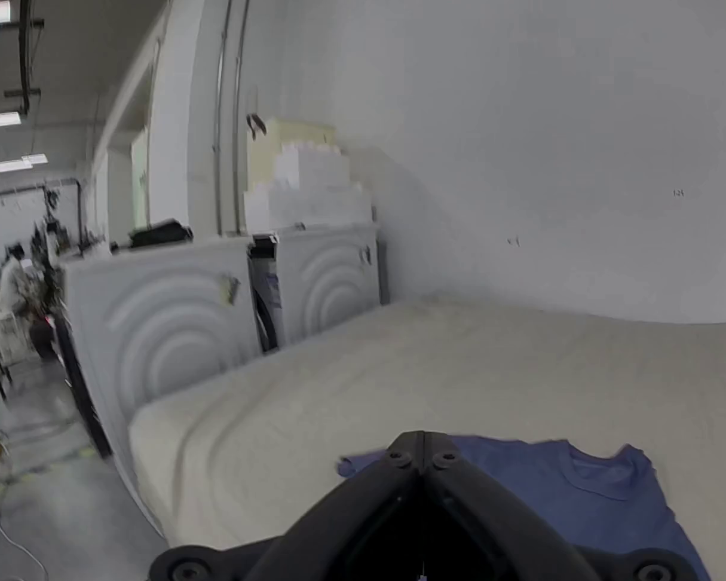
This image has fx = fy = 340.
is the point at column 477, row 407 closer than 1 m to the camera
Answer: Yep.
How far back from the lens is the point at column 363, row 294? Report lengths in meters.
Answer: 1.455
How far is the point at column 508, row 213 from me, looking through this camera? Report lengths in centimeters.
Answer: 121.8
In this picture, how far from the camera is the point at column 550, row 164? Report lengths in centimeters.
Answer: 106.8
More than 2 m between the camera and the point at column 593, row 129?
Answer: Nope.
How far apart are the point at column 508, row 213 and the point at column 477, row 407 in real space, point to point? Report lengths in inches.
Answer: 35.6
